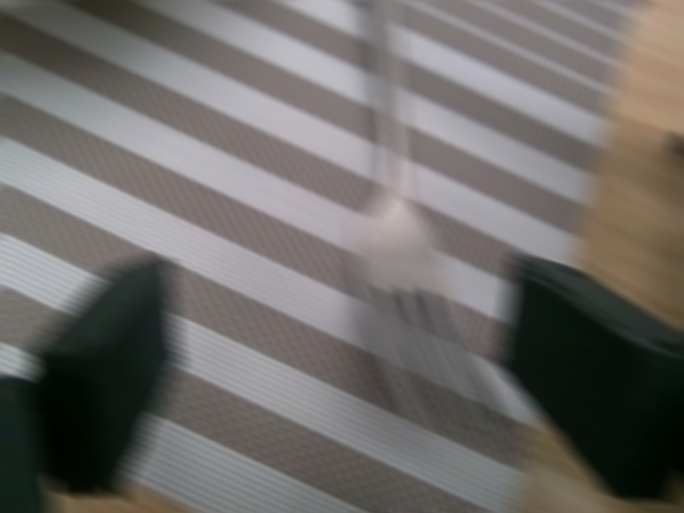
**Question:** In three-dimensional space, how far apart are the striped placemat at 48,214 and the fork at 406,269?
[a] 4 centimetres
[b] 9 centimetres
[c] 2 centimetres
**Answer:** b

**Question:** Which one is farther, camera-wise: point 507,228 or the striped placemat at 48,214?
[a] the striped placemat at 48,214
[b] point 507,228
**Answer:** b

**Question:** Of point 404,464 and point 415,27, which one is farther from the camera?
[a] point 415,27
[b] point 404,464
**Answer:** a

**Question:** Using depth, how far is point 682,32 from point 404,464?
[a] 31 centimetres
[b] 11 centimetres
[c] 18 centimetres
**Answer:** c

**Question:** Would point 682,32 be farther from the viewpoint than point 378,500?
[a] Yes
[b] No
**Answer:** a

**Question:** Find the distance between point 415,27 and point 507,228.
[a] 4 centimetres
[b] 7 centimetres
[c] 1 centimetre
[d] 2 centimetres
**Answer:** b

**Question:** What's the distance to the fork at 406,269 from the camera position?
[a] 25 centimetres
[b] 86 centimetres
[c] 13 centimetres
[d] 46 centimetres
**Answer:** c

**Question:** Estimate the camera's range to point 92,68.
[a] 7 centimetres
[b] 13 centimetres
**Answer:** b

